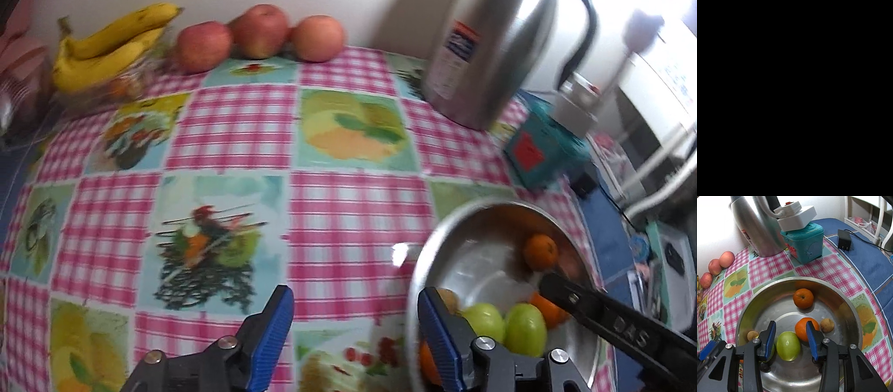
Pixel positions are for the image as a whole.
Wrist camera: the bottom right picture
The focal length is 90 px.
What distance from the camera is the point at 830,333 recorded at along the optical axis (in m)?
0.150

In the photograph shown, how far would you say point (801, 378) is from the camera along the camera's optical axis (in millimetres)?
122

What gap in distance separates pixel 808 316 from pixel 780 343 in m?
0.074

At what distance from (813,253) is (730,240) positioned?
359mm

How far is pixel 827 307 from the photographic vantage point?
167mm

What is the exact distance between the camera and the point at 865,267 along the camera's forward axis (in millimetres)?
190

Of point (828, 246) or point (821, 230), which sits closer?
point (821, 230)

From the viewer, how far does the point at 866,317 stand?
145 mm

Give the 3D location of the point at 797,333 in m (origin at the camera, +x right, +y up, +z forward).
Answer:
(0.005, -0.062, 0.136)

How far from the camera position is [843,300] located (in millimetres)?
140

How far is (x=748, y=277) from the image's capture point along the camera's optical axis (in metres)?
0.247

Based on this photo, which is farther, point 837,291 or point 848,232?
point 848,232

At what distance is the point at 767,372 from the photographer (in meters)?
0.133

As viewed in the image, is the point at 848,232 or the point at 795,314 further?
the point at 848,232

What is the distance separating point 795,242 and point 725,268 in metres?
0.349

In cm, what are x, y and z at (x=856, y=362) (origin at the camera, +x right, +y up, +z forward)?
(4.6, -4.9, 4.2)

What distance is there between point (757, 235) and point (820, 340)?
0.267 m
